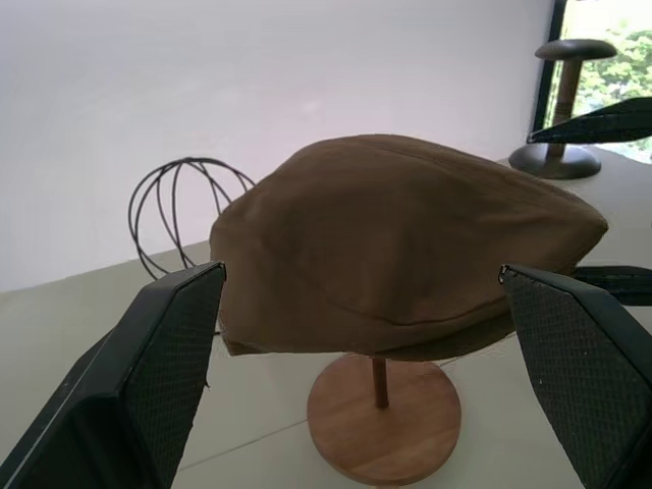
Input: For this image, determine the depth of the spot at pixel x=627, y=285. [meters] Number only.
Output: 0.182
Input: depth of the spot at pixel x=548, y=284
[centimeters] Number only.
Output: 8.6
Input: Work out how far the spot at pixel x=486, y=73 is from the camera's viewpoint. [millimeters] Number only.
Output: 817
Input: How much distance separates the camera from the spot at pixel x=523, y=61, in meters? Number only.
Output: 0.832
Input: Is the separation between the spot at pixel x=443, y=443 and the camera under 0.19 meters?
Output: No
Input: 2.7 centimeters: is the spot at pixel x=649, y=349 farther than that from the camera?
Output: Yes
